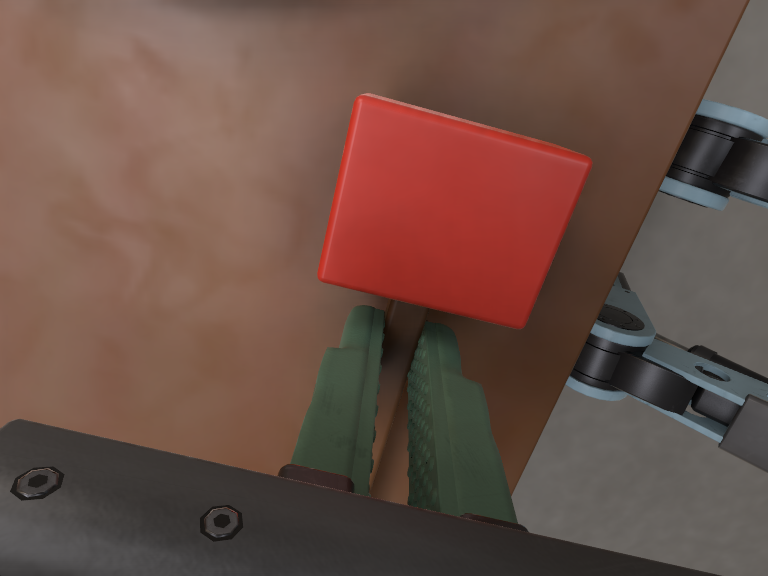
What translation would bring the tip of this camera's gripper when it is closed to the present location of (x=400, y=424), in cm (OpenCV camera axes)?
(0.3, 3.8, 3.9)

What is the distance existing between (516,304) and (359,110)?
0.195 feet

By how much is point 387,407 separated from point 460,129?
9.0 cm

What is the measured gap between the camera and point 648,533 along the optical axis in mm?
1290

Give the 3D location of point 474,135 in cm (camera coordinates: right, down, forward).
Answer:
(2.0, -3.3, 10.3)

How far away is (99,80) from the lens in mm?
141

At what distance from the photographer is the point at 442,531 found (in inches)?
2.39

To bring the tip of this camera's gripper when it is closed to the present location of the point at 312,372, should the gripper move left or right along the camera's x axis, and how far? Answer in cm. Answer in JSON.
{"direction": "left", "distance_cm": 3.1}

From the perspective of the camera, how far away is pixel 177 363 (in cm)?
17.9

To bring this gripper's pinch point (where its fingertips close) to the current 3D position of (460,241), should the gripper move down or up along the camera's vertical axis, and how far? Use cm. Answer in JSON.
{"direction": "up", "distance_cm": 2.8}

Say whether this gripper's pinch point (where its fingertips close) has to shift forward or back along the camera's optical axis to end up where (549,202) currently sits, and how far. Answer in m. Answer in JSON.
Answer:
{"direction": "back", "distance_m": 0.043}

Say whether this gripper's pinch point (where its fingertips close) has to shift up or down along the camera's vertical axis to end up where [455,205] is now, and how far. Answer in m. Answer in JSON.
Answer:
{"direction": "up", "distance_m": 0.036}

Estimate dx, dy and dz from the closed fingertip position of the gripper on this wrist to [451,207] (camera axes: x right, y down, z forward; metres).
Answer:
(0.011, -0.036, -0.042)

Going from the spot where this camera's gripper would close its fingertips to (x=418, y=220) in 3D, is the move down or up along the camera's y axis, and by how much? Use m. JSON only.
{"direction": "up", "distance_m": 0.033}

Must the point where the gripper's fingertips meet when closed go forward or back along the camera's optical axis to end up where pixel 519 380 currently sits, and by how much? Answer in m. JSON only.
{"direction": "forward", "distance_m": 0.030}

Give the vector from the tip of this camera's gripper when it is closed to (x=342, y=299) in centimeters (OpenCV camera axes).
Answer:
(-1.9, -1.3, 1.7)

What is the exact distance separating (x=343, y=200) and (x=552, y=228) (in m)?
0.049

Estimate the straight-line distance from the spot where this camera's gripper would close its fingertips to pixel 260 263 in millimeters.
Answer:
54

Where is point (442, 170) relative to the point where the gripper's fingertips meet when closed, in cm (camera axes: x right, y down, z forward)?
(0.9, -4.3, -4.6)

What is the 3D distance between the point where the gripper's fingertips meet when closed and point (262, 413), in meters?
0.072
